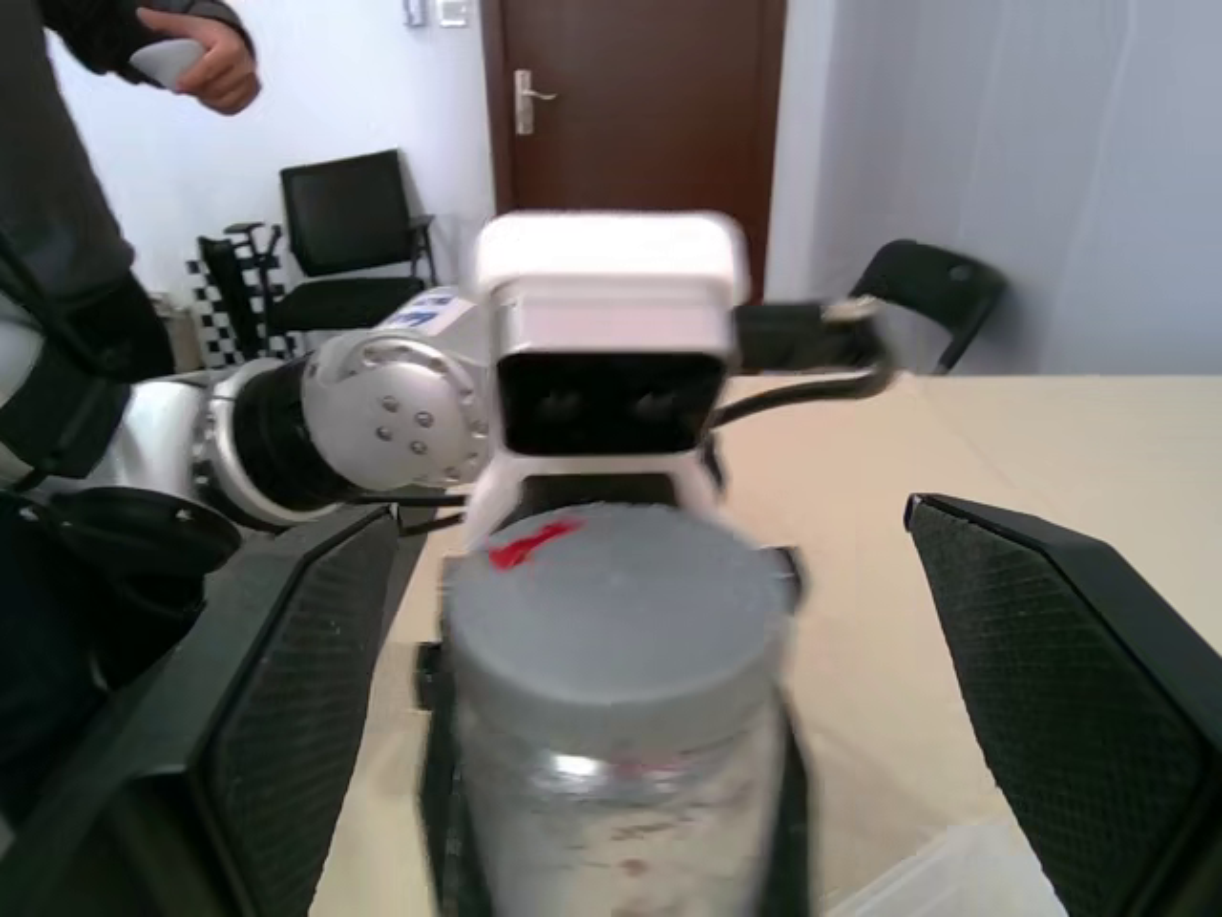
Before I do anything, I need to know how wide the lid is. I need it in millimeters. 41
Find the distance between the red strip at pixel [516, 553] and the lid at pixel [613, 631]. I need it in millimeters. 23
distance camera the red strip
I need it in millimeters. 105
